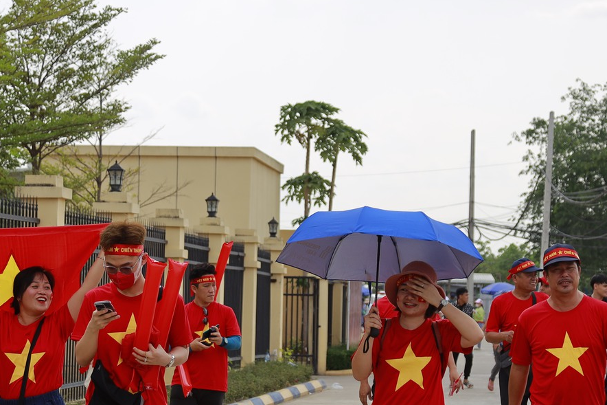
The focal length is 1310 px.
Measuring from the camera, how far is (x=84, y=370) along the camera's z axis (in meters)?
6.58

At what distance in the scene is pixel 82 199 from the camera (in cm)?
3136

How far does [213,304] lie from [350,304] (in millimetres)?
25101

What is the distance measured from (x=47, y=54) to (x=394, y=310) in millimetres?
21845

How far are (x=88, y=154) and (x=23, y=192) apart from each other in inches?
889

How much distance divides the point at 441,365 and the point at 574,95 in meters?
62.7

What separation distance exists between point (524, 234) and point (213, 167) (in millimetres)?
25408

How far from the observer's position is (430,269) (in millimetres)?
6916

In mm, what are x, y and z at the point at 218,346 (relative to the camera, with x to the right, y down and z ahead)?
(-523, 886, 8051)

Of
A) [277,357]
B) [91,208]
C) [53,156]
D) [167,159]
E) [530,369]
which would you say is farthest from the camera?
[167,159]

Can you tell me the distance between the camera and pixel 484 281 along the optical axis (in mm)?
70300

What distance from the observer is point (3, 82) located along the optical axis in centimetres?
2438

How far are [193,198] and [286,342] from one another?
1382cm

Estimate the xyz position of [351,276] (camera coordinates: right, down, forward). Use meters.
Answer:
(0.30, 0.46, 8.07)

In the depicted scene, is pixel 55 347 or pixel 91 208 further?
pixel 91 208

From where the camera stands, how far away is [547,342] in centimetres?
718

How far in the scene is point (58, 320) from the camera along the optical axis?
7137mm

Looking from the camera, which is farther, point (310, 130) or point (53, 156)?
point (310, 130)

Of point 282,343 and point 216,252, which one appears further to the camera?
point 282,343

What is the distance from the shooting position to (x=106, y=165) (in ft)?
128

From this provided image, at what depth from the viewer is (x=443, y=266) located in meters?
7.68

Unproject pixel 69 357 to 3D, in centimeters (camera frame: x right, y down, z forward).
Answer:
(-305, 202, 1700)

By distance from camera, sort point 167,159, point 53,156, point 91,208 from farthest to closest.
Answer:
point 167,159, point 53,156, point 91,208
